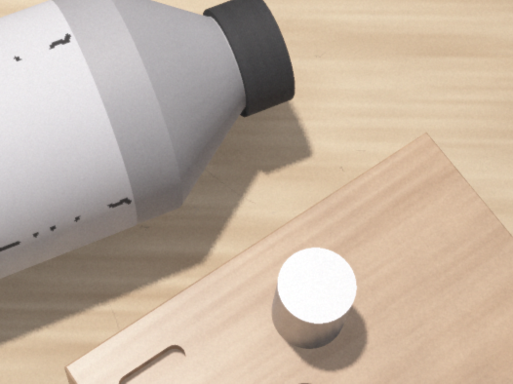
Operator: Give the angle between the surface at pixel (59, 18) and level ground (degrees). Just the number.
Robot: 27
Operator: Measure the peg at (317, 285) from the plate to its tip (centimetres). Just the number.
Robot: 2.3
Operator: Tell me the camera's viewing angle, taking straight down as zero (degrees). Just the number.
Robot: 22
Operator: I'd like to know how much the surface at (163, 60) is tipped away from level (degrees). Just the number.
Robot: 38
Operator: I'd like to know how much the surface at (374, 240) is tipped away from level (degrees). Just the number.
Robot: 0
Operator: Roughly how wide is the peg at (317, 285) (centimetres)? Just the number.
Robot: 1.9
